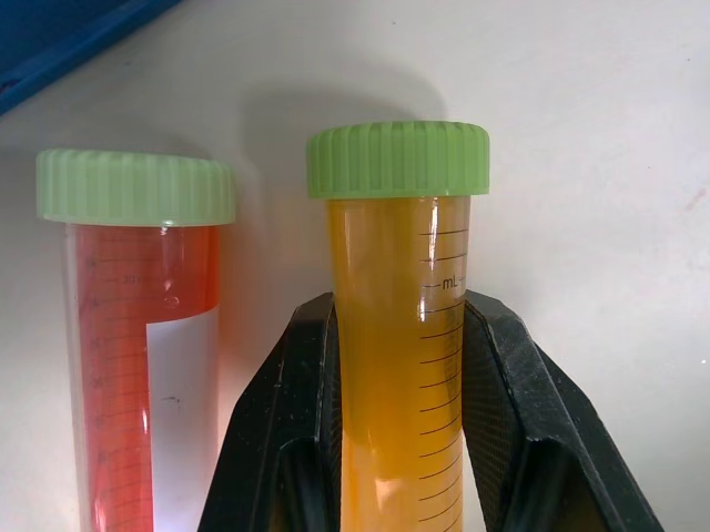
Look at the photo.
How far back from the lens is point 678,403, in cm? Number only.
10.1
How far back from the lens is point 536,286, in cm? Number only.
9.9
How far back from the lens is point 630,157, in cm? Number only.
9.4
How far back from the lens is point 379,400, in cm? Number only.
8.3
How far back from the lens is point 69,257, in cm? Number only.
8.3
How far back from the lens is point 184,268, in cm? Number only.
8.9
